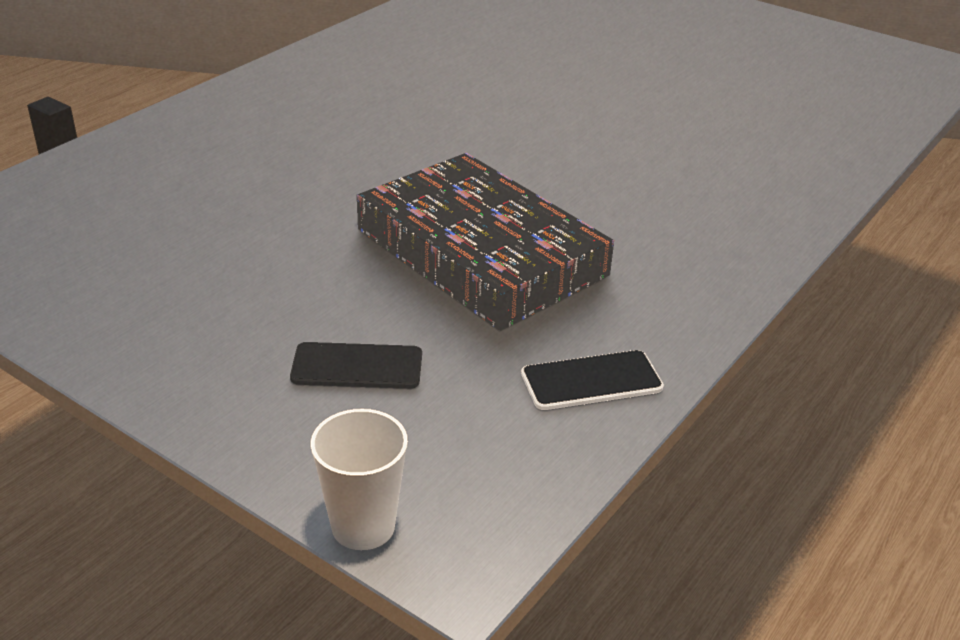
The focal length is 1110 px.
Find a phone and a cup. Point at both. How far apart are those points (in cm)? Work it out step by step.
Phone: pixel (591, 379), depth ~ 124.0 cm
Cup: pixel (362, 493), depth ~ 98.4 cm
Gap across the image ~ 24.4 cm
Depth gap = 124.0 - 98.4 = 25.6 cm
Distance = sqrt(gap across the image**2 + depth gap**2) = sqrt(24.4**2 + 25.6**2) = 35.4 cm
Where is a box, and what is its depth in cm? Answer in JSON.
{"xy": [485, 239], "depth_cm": 137.8}
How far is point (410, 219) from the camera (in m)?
1.410
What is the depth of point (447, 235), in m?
1.383
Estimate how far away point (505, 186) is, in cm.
148.4
